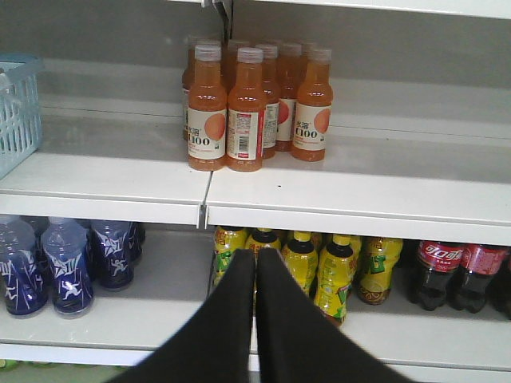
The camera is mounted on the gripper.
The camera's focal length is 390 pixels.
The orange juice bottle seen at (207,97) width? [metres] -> 0.059 m.
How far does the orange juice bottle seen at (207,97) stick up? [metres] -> 0.193 m.
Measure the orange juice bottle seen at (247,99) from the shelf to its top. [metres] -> 0.191 m.
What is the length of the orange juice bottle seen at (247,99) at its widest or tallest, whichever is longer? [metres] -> 0.198 m.
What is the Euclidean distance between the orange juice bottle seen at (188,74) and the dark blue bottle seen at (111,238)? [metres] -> 0.348 m.
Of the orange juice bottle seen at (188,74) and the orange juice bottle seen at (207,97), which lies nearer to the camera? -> The orange juice bottle seen at (207,97).
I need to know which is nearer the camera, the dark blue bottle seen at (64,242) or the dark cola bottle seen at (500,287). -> The dark blue bottle.
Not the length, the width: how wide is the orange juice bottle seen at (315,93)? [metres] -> 0.059 m.
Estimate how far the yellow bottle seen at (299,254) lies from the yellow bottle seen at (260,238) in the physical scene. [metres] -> 0.077 m.
